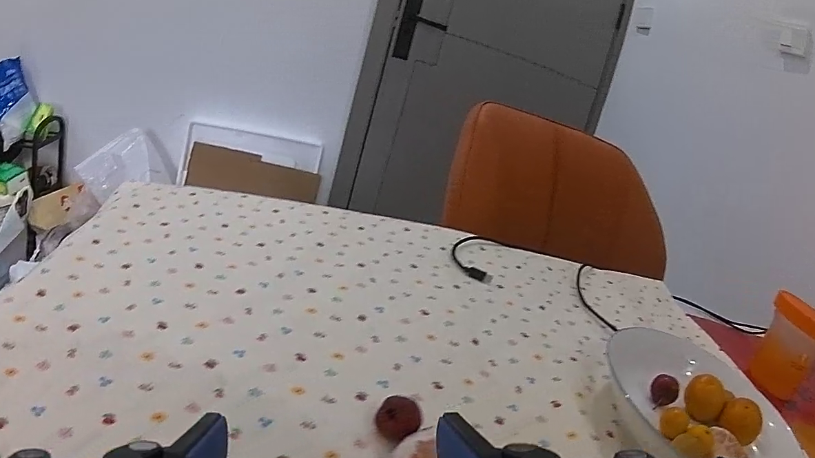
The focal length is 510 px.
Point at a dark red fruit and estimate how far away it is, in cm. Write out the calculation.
Location: (399, 418)
Edges: (377, 429), (417, 405)
Span in the image = sqrt((417 - 377)^2 + (429 - 405)^2) = 47 px
True span ≈ 2.5 cm
Distance from the camera = focal length * true span / span in the image = 510 * 2.5 / 47 = 27.1 cm
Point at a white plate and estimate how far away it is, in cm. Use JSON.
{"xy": [640, 352], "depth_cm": 37.4}
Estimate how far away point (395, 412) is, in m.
0.267
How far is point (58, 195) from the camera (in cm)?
155.4
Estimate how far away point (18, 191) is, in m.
1.371
